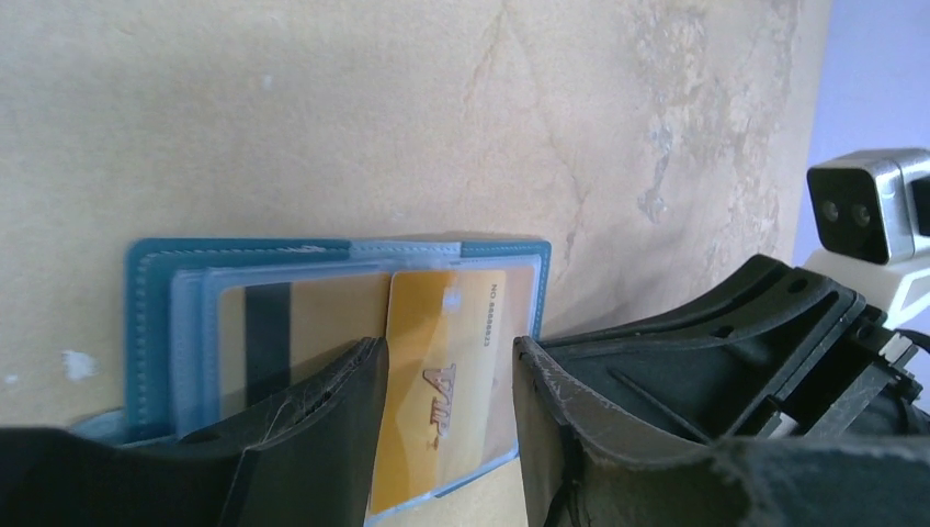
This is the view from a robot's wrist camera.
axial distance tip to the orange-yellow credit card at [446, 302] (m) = 0.027
